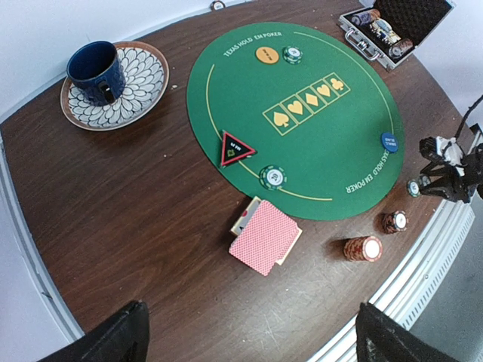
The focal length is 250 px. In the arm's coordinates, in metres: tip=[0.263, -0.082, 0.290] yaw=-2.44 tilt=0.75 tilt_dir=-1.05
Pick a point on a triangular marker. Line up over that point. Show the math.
Triangular marker: pixel (235, 148)
Where the gripper would land: (218, 280)
Offset right in the image ≈ 0.019 m
Offset up in the image ≈ 0.207 m
Image right, in the arm's axes = (cos(yaw), sin(yaw)) = (cos(-2.44), sin(-2.44)) = (-0.764, -0.645)
Image up, in the arm's axes = (-sin(yaw), cos(yaw)) = (0.645, -0.764)
Move = offset right × image right + offset up × image up = 0.019 × (-0.764, -0.645) + 0.207 × (0.645, -0.764) = (0.119, -0.170) m
Goal = tip + move = (0.263, -0.082) + (0.119, -0.170) = (0.382, -0.252) m
Distance to move = √(0.119² + (-0.170)²) = 0.208 m
Lined up before moving (within 0.02 m)? 0.208 ≥ 0.02, so no
